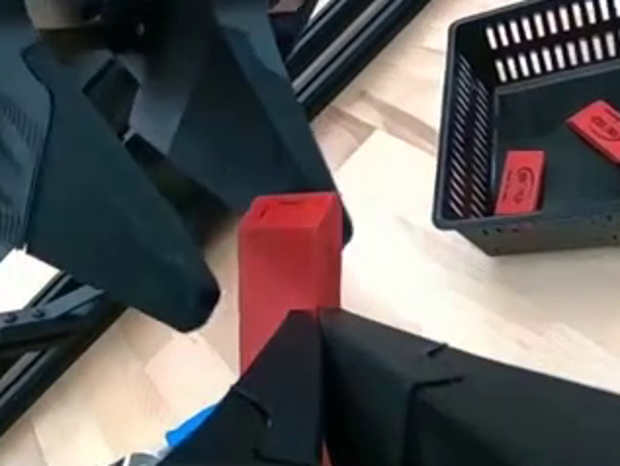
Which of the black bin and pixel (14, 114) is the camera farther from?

the black bin

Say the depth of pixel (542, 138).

~0.382 meters

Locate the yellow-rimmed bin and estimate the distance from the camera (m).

can't see any yellow-rimmed bin

